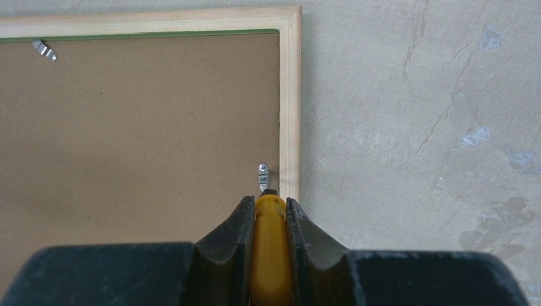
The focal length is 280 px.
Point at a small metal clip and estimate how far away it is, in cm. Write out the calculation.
Position in the image: (46, 51)
Opposite edges: (33, 41), (56, 60)
Span in the image = √((56 − 33)² + (60 − 41)²) = 30 px
Physical span ≈ 2.2 cm
Distance = focal length × physical span ÷ span in the image = 280 × 2.2 ÷ 30 = 20.5 cm
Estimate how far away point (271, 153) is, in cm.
21.5
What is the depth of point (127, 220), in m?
0.23
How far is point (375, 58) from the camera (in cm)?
20.3
